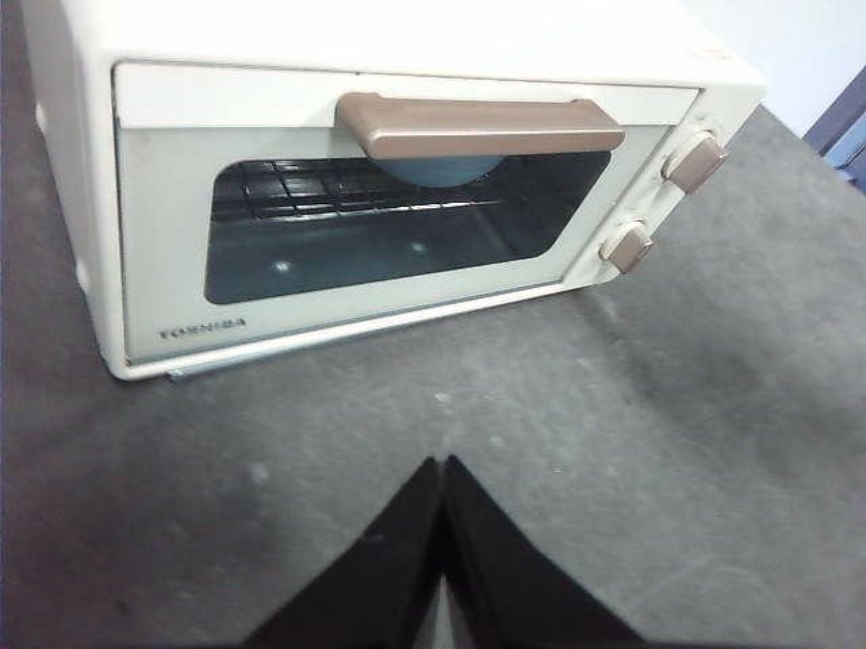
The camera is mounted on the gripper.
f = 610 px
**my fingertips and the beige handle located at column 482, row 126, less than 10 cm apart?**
no

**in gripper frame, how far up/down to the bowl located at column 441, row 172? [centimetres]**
up: 4

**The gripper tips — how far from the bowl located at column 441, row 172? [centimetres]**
20

